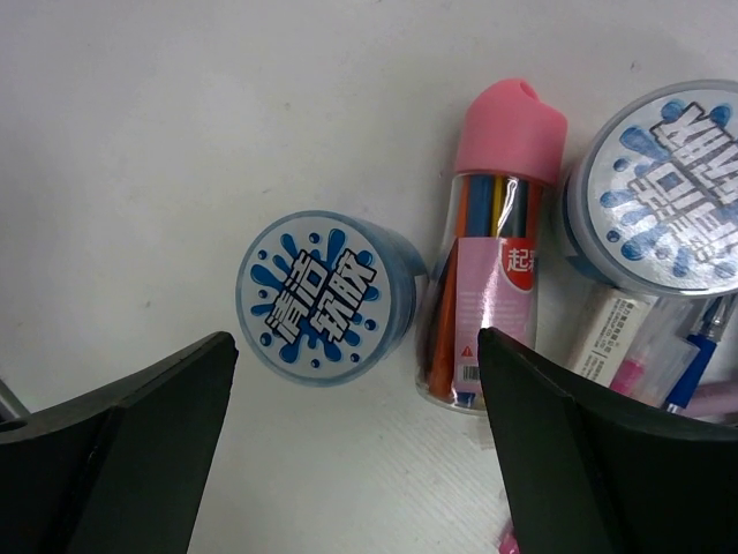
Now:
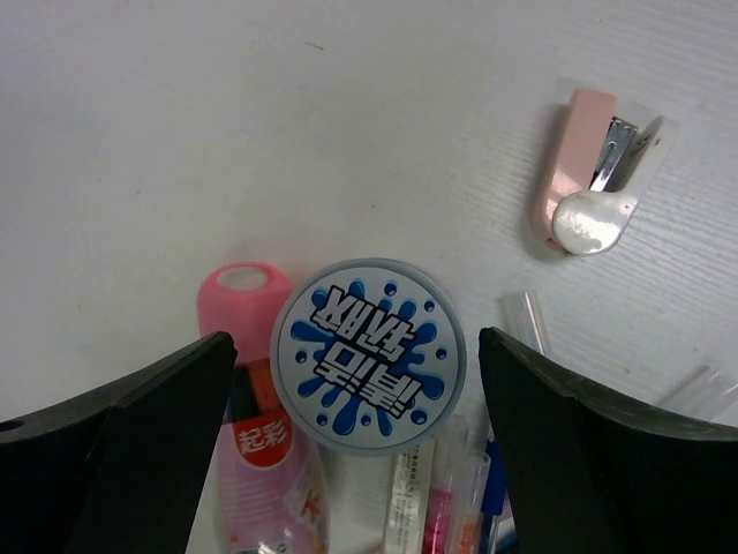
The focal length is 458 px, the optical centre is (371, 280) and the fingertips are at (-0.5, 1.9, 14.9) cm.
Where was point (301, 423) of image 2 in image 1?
[587, 235]
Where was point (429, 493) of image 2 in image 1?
[624, 359]
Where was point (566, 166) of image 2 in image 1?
out of view
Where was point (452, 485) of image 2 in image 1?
[648, 359]
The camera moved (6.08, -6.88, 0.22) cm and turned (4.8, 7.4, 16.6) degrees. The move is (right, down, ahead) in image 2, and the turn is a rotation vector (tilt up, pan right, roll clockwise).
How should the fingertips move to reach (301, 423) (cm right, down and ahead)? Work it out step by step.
Same point in image 1: (587, 235)
Lens distortion: small
Corrected for the turn = (587, 235) rotated by (-4.8, -7.4, -16.6) degrees = (503, 226)
Shift in x = 503 - 301 = 202 px
Pixels from centre = 503 - 371 = 132 px
Depth = (focal length * move right - pixels from centre * move ahead) / shift = (458 * 6.08 - 132 * 0.22) / 202 = (2784.64 - 29.04) / 202 = 2755.6 / 202 = 13.6 cm
Right of the camera = (x - centre x) * depth / focal length = (301 - 371) * 13.6 / 458 = -2.1 cm
Down from the camera = (y - centre y) * depth / focal length = (423 - 280) * 13.6 / 458 = 4.2 cm
From the fingertips = (right, down, depth) - fingertips = (-2.1, 4.2, 13.6) - (-0.5, 1.9, 14.9) = (-1.6, 2.3, -1.3) cm
Would the fingertips close on that exact spot? maybe
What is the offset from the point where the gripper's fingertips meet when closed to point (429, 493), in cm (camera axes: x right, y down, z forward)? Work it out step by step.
Same point in image 1: (624, 359)
Lens distortion: small
Corrected for the turn = (624, 359) rotated by (-4.8, -7.4, -16.6) degrees = (571, 328)
Shift in y = 328 - 493 = -165 px
Pixels from centre = 328 - 280 = 48 px
Depth = (focal length * move down - pixels from centre * move ahead) / shift = (458 * (-6.88) - 48 * 0.22) / (-165) = (-3151.04 - 10.56) / (-165) = -3161.6 / (-165) = 19.2 cm
Right of the camera = (x - centre x) * depth / focal length = (429 - 371) * 19.2 / 458 = 2.4 cm
Down from the camera = (y - centre y) * depth / focal length = (493 - 280) * 19.2 / 458 = 8.9 cm
From the fingertips = (right, down, depth) - fingertips = (2.4, 8.9, 19.2) - (-0.5, 1.9, 14.9) = (2.9, 7.0, 4.3) cm
Would the fingertips close on that exact spot? no
